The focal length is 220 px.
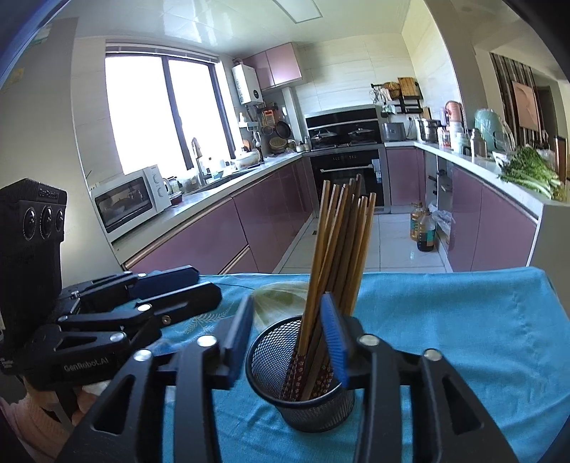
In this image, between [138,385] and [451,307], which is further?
[451,307]

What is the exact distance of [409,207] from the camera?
205.8cm

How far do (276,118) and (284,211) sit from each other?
1496 mm

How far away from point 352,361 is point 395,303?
9.59 inches

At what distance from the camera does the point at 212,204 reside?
102.0cm

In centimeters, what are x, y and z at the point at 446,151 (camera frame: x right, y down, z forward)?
(96.0, -56.5, 95.2)

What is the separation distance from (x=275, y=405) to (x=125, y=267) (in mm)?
698

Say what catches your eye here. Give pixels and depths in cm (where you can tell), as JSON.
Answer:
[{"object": "oven", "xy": [347, 175]}, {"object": "blue flowered cloth", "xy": [463, 320], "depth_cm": 20.5}, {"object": "microwave", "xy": [131, 201], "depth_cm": 77.6}, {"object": "black mesh cup", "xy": [272, 356]}]

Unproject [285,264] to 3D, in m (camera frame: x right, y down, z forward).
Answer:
(0.002, 0.152, 1.809)

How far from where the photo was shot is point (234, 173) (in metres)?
1.82

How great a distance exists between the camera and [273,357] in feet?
0.56

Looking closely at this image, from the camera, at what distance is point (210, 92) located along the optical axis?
1.83 m

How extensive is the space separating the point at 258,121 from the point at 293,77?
70.3cm

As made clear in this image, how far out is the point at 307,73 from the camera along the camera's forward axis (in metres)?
2.12

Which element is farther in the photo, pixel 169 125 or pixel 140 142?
pixel 169 125

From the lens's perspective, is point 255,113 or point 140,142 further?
point 255,113

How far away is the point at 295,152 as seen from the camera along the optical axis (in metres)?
2.37

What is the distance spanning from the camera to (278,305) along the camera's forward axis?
13.25 inches
